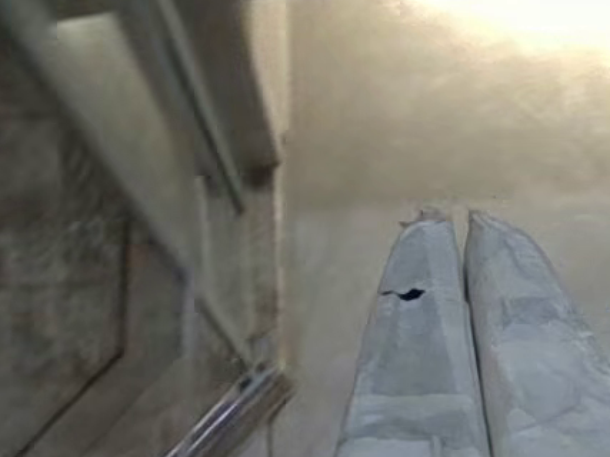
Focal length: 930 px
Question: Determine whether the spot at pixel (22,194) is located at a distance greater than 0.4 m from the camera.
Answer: yes

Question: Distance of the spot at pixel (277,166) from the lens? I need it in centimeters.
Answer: 80.1 cm, roughly.

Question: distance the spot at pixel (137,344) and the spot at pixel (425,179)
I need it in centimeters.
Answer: 28.7 cm

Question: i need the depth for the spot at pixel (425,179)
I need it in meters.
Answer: Its depth is about 0.828 m.

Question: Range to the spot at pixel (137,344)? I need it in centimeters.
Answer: It's about 76.2 cm away.

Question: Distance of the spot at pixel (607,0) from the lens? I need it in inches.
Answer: Roughly 34.6 in.

